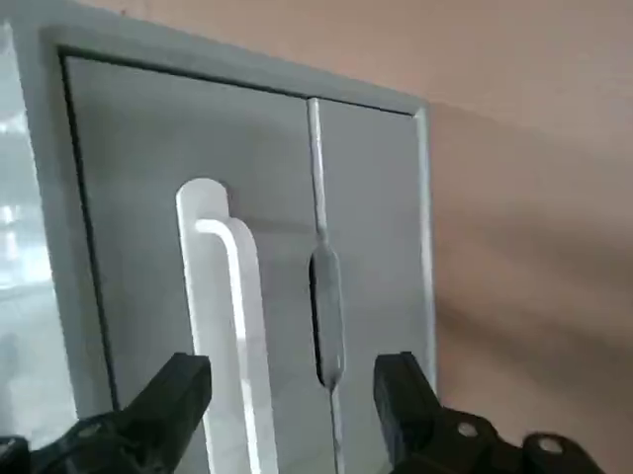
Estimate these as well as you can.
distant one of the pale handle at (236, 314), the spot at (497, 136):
spot at (497, 136)
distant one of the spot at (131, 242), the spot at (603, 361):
spot at (603, 361)
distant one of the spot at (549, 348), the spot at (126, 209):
spot at (549, 348)
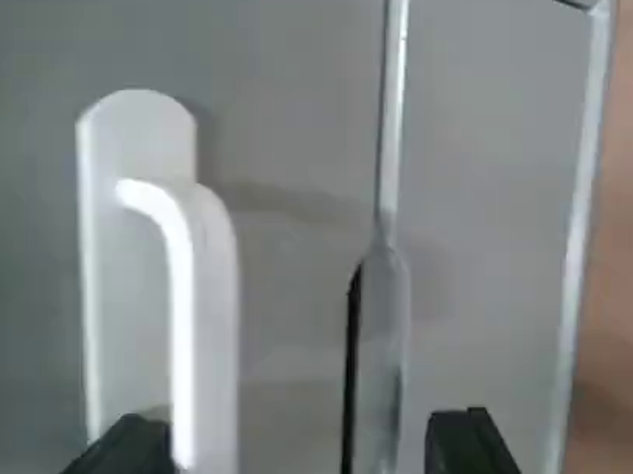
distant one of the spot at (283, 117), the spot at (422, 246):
spot at (422, 246)
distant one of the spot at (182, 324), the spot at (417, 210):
spot at (417, 210)
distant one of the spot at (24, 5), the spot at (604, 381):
spot at (604, 381)
